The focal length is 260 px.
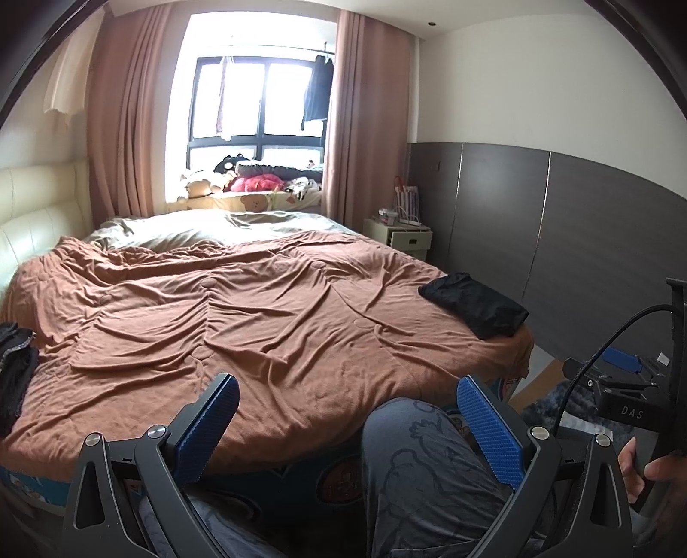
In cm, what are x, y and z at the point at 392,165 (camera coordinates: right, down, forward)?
(39.0, -106.5, 194.5)

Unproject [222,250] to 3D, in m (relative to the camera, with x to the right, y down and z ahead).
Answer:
(-0.504, -0.193, 1.001)

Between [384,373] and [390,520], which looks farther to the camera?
[384,373]

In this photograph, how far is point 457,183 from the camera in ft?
5.316

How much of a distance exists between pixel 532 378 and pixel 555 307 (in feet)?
1.486

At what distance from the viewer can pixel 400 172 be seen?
2.006 m

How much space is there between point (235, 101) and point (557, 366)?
3.336 meters

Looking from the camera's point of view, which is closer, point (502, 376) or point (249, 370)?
point (249, 370)

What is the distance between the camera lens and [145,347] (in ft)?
1.434

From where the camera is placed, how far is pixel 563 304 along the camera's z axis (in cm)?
108.1

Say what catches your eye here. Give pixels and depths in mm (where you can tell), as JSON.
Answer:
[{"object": "padded headboard", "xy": [34, 215]}, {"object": "brown cover", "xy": [241, 309], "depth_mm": 631}]

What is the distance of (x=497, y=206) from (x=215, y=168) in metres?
2.371

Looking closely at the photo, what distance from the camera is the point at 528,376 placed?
1.010 m

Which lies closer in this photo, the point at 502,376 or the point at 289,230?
the point at 502,376

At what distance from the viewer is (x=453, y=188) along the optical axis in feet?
5.472

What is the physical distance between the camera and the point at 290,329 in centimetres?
56.0

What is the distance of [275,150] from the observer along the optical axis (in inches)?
92.68

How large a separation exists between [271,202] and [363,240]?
92.4 centimetres
